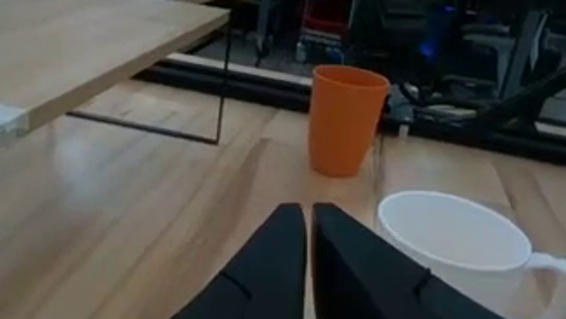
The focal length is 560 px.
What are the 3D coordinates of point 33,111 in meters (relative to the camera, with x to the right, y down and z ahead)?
(-0.113, -0.022, 0.250)

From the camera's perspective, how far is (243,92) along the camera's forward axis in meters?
0.786

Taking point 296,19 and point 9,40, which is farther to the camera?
point 296,19

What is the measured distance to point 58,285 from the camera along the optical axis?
36.3cm

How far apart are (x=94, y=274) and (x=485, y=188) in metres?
0.429

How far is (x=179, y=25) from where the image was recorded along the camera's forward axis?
447 millimetres

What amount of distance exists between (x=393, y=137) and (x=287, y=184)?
0.225 metres

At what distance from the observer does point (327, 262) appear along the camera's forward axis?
0.298 feet

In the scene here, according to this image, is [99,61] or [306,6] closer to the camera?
[99,61]

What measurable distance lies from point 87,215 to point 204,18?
0.195 metres

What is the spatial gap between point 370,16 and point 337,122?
0.203 m

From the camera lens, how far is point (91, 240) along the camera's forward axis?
416 millimetres

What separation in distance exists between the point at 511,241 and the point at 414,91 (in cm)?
45.5

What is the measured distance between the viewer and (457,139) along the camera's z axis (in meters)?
0.747

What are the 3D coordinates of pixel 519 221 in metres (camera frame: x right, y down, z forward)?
(0.234, 0.060, 0.564)

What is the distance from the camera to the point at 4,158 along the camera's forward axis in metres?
0.510

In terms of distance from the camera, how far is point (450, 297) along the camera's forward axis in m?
0.069

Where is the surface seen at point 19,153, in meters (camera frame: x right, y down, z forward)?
(-0.251, -0.006, 0.526)

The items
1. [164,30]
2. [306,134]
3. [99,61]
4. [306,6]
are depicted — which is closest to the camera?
[99,61]

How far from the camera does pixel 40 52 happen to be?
327mm

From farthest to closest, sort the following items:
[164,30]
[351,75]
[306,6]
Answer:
[306,6] → [351,75] → [164,30]

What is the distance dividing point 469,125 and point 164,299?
0.512 metres

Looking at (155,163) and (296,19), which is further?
(296,19)
